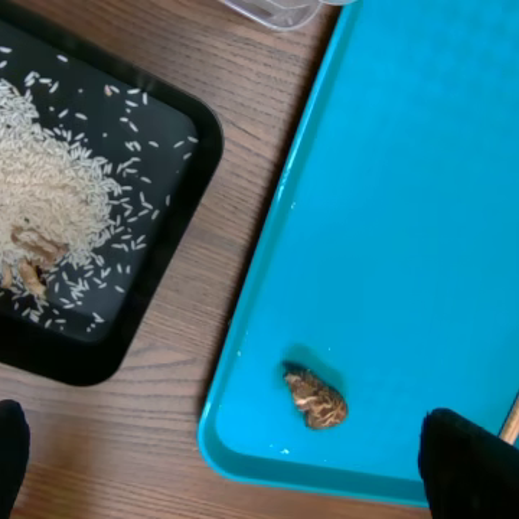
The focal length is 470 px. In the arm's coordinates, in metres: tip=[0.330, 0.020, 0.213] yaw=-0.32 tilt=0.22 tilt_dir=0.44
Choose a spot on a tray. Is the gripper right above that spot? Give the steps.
Tray: at (441, 188)
Going straight down, the gripper lands at: (170, 214)
Error right in the image ≈ 0.187 m
Error up in the image ≈ 0.014 m
Image right, in the arm's axes = (cos(yaw), sin(yaw)) = (cos(-0.32), sin(-0.32)) = (0.949, -0.315)
Image up, in the arm's axes = (-sin(yaw), cos(yaw)) = (0.315, 0.949)
Move = error right * image right + error up * image up = 0.187 * (0.949, -0.315) + 0.014 * (0.315, 0.949) = (0.182, -0.046) m
New position = tip + move = (0.330, 0.020) + (0.182, -0.046) = (0.512, -0.026) m
Distance to move = sqrt(0.182^2 + (-0.046)^2) = 0.188 m
Lined up (within 0.02 m)? 0.188 >= 0.02, so no
